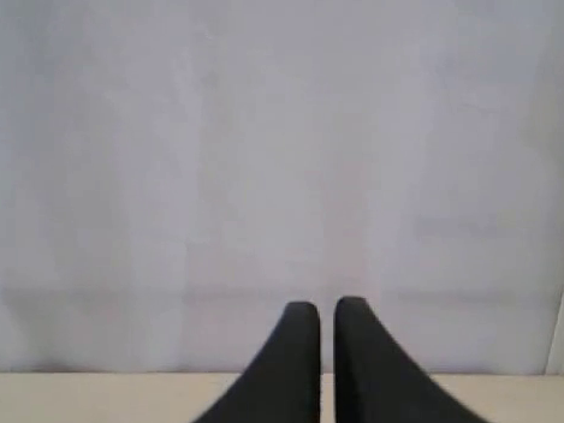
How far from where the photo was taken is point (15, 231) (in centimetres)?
73.8

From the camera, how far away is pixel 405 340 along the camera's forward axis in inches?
30.50

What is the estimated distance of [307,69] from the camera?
0.680 meters

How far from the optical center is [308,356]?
0.092 meters

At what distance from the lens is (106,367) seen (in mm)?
785

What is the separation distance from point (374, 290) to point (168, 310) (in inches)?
10.38

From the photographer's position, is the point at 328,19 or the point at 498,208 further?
the point at 498,208

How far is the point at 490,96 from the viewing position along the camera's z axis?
0.689 meters

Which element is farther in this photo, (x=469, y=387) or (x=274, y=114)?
(x=469, y=387)

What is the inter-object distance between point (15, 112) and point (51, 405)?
0.341 meters

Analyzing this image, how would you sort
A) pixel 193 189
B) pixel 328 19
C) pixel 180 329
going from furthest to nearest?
1. pixel 180 329
2. pixel 193 189
3. pixel 328 19

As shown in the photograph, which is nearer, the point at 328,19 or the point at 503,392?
the point at 328,19

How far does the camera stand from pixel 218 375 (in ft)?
2.529

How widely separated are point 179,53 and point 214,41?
0.042 metres

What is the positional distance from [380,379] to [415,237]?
2.200 ft

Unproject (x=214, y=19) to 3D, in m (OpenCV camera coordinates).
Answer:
(-0.075, -0.215, 0.666)

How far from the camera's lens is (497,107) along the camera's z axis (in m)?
0.692

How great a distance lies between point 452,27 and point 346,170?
20.2cm

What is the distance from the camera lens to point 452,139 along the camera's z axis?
2.304ft

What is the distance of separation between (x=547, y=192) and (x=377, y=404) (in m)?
0.718

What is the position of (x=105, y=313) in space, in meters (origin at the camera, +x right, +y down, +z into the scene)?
(-0.224, 0.129, 0.766)

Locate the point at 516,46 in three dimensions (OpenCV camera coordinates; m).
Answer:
(0.269, -0.190, 0.673)

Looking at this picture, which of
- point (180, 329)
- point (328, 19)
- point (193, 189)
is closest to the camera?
point (328, 19)
